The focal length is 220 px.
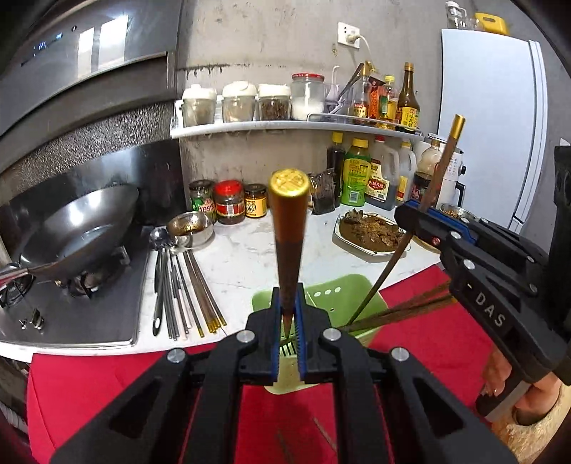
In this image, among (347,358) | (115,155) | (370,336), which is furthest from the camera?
(115,155)

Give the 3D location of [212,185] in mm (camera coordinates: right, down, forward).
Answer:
(-203, -155, 579)

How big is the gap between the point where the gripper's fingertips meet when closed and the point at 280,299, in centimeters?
2.9

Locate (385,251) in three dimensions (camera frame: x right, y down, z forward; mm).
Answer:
(241, 26, 492)

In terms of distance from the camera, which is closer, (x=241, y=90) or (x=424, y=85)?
(x=241, y=90)

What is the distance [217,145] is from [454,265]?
613 millimetres

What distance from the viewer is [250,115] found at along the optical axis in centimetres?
46.1

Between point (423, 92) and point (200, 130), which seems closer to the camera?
point (200, 130)

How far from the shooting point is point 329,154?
0.66m

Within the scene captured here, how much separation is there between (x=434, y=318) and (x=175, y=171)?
726mm

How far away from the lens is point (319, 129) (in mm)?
633

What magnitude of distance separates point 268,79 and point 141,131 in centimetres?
37.9

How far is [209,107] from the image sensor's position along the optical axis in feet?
1.37

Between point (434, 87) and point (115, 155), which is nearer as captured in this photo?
point (115, 155)

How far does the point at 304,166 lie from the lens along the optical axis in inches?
27.16

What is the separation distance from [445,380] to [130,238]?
2.613ft

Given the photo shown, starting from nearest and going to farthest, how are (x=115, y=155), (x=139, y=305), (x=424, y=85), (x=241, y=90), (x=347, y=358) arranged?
(x=347, y=358), (x=139, y=305), (x=241, y=90), (x=115, y=155), (x=424, y=85)

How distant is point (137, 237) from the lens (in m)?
0.53

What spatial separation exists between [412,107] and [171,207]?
2.785 ft

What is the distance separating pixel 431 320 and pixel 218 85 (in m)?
0.74

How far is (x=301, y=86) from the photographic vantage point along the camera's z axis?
458 mm

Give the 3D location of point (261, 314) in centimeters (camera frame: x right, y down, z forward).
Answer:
(-1.1, 3.4, 9.6)

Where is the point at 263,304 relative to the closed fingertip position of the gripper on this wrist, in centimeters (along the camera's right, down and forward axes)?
(-2.3, 3.6, 10.4)

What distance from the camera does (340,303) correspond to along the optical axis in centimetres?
27.7

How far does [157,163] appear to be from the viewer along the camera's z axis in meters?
0.51

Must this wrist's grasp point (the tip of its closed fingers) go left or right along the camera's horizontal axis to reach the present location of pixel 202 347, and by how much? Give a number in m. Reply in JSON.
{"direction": "left", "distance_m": 0.130}

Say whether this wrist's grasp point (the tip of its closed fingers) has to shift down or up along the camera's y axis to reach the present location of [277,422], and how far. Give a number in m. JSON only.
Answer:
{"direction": "down", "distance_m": 0.200}
